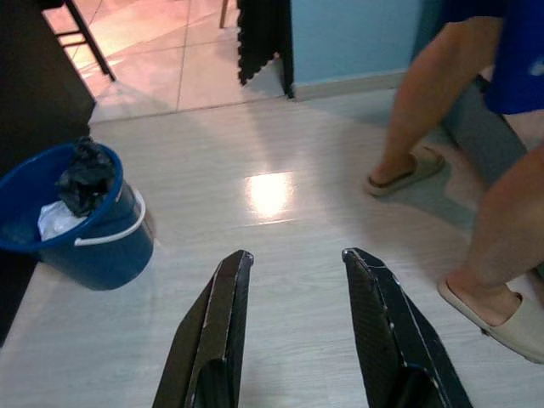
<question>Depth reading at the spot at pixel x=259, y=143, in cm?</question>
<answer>115.2</answer>
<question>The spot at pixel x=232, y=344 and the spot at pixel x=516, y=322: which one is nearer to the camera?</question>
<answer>spot at pixel x=232, y=344</answer>
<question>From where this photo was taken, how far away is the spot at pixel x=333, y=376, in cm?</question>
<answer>70.9</answer>
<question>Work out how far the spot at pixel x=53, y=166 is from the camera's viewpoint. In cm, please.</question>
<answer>81.4</answer>
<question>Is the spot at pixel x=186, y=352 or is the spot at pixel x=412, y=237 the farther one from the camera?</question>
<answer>spot at pixel x=412, y=237</answer>
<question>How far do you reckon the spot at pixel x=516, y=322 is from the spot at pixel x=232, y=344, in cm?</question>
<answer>82.3</answer>
